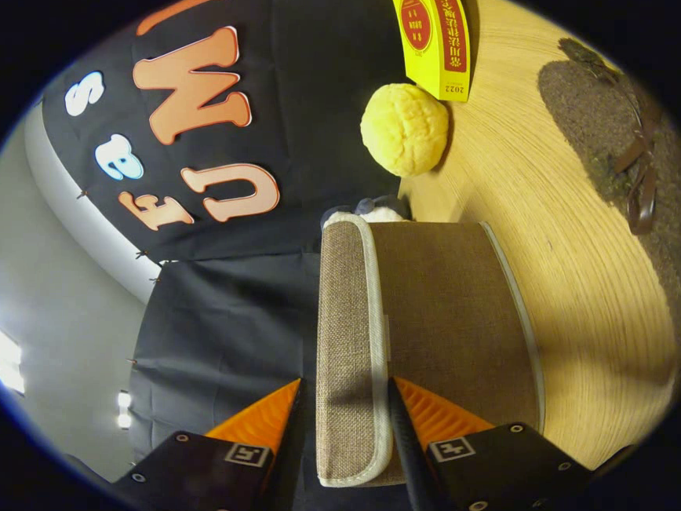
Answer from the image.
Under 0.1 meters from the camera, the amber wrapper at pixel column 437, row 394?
No amber wrapper in view, so I can't say.
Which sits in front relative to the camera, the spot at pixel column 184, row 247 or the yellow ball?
the yellow ball
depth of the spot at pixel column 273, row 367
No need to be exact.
0.85 meters
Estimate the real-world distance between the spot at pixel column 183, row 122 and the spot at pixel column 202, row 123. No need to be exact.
0.06 meters
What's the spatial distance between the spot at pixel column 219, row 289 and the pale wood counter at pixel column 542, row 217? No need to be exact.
1.21 meters
